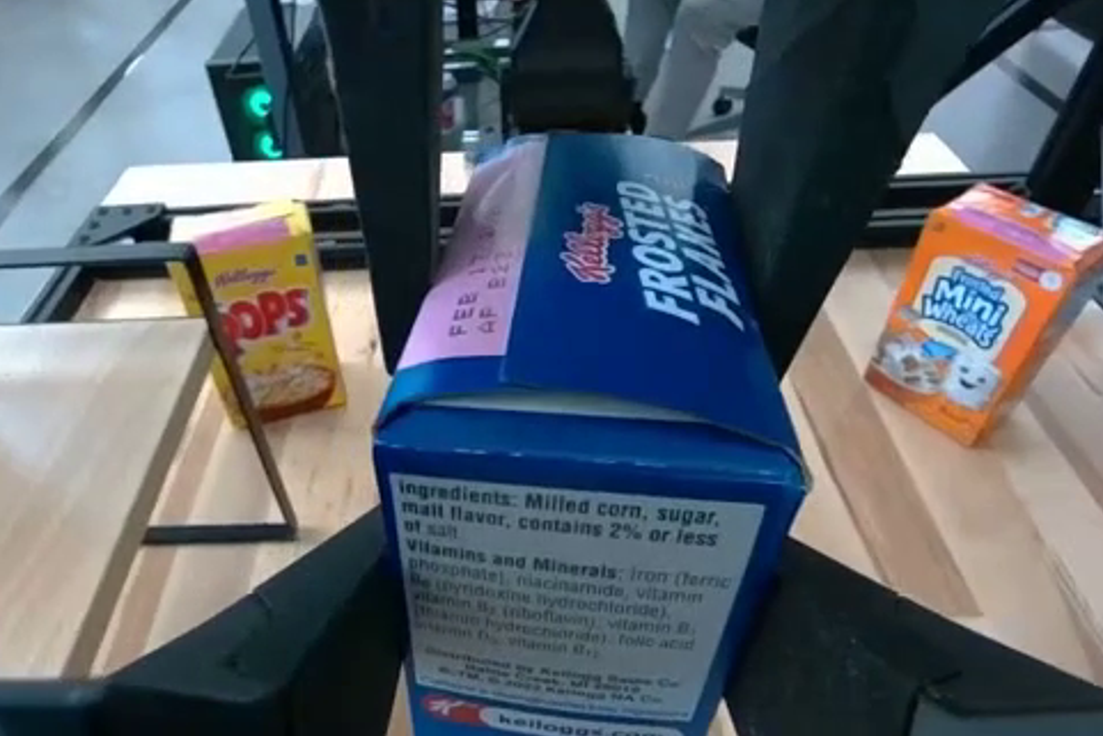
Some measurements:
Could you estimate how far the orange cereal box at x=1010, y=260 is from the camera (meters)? Its depth is about 0.359 meters.
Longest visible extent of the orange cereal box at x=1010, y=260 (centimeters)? It's about 12.6 centimeters long.
